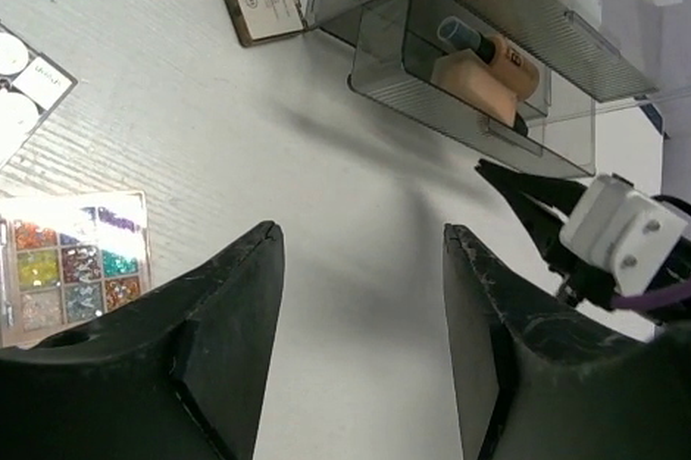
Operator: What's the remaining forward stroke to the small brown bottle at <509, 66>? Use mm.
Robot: 254 mm
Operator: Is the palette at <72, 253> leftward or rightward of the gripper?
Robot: left
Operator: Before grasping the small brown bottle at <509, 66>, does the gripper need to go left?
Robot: no
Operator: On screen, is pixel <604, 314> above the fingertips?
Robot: no
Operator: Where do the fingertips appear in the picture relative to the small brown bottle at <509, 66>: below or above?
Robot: below
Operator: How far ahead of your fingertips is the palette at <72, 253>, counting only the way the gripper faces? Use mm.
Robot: 68 mm
